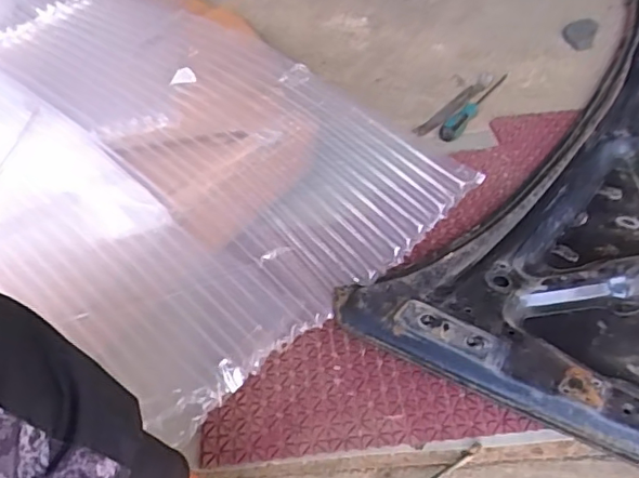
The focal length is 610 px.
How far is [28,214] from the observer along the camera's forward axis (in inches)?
29.38

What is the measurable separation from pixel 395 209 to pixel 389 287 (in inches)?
4.88

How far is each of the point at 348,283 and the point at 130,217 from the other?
0.281m

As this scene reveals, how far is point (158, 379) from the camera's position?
578 mm

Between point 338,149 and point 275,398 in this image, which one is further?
point 338,149

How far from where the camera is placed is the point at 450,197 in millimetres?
747

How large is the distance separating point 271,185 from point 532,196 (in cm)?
36.1

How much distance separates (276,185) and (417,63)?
502 mm

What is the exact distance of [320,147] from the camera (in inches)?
31.97

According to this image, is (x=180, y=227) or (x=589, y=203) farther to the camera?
(x=589, y=203)

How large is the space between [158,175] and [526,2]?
884mm

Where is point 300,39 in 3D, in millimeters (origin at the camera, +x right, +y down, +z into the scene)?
(-44, -459, 1390)

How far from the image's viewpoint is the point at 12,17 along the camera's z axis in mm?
1259

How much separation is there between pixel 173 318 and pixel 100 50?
69.1 cm

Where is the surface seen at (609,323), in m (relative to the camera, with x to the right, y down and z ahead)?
(0.326, 0.096, 0.681)

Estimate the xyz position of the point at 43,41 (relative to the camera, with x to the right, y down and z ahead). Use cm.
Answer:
(-54.0, -38.7, 118.5)

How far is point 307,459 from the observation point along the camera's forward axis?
2.239 ft

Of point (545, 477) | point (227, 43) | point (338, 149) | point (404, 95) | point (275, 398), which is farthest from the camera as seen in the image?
point (404, 95)

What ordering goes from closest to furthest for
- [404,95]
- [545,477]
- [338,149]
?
[545,477] < [338,149] < [404,95]

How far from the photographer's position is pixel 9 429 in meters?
0.318

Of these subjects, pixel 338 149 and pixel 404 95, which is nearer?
pixel 338 149

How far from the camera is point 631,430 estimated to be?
0.540 meters

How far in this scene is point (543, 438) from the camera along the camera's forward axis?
26.62 inches
